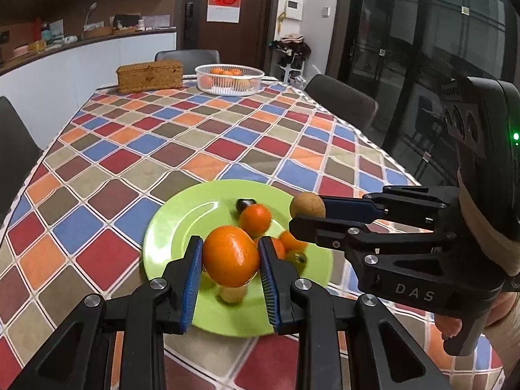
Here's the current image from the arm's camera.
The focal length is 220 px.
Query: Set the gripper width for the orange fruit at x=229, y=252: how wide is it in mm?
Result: About 29 mm.
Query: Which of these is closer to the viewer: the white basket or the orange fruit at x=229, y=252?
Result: The orange fruit.
